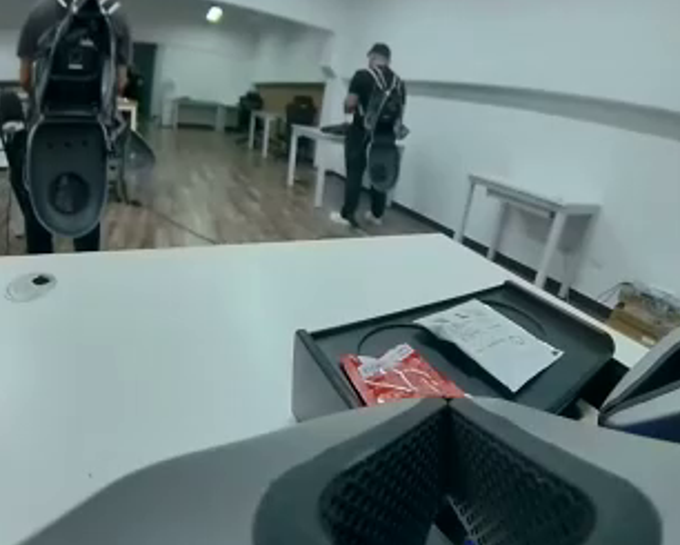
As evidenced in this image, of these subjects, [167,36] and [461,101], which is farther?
[167,36]

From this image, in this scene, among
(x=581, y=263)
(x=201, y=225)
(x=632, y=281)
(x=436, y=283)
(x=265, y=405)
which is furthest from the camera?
(x=201, y=225)

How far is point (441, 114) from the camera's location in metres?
2.94

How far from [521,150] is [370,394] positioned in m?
2.69

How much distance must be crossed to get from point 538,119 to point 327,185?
8.567 ft

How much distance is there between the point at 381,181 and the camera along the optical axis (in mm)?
2827

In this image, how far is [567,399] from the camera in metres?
0.19

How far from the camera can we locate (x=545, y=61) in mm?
1862

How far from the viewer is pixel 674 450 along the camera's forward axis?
4.6 cm

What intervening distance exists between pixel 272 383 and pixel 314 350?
103mm

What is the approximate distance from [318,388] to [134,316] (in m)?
0.25

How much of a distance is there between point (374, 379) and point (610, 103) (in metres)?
2.49

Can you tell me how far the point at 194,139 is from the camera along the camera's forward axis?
547.5cm

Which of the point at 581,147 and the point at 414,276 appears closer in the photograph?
the point at 414,276

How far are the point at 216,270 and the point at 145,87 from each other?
5.95 m

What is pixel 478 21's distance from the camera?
2.29m

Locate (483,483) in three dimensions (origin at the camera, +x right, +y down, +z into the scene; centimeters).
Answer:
(3.6, 6.0, 8.0)

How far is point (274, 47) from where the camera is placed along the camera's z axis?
503.9 centimetres

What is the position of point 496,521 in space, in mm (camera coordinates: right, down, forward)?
(37, 69, 74)

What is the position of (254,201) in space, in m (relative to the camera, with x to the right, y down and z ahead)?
(-0.842, -0.671, 3.315)

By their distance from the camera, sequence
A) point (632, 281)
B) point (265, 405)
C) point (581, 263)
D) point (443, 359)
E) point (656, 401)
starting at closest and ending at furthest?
point (656, 401)
point (443, 359)
point (265, 405)
point (632, 281)
point (581, 263)

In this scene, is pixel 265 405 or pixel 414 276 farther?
pixel 414 276

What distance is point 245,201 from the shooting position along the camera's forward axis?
3.27 m
